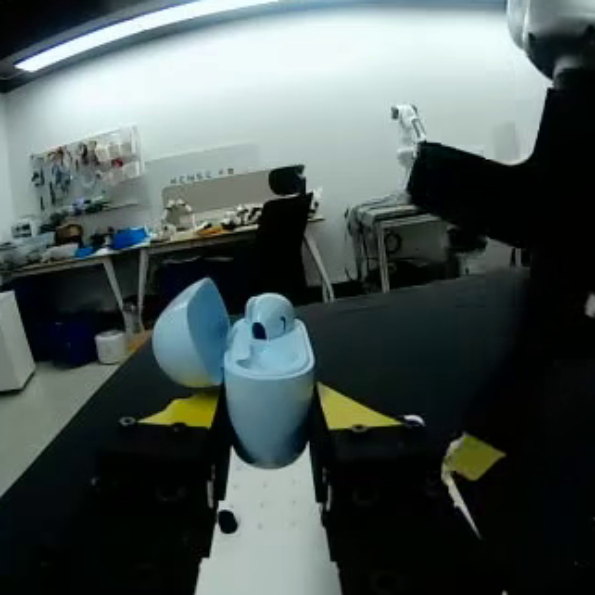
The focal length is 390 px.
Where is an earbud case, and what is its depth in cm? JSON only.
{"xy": [267, 388], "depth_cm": 9.0}
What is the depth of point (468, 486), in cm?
19.1
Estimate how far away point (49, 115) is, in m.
3.113
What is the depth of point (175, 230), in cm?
302.0
